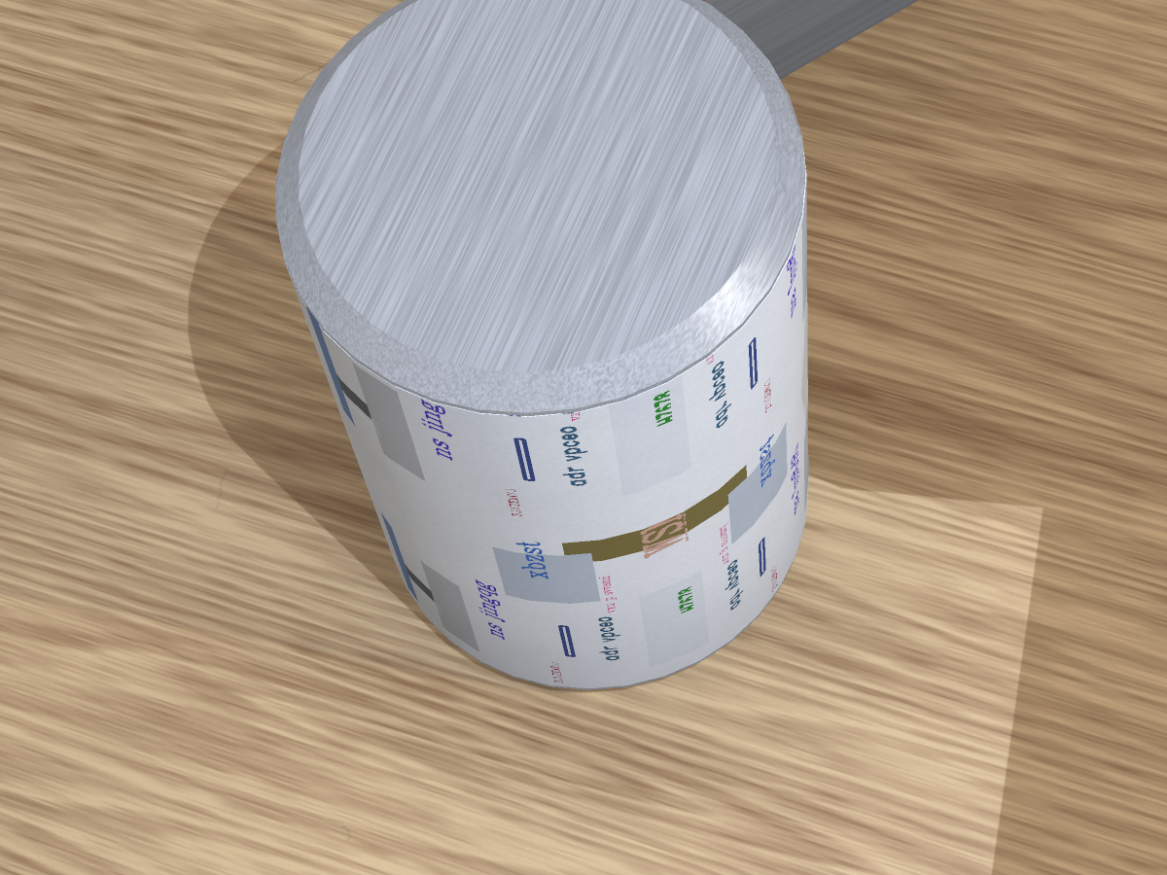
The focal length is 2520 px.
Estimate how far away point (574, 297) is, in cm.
33.7
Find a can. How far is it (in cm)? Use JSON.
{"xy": [563, 321], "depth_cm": 33.5}
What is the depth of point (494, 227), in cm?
34.3
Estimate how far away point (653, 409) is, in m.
0.34
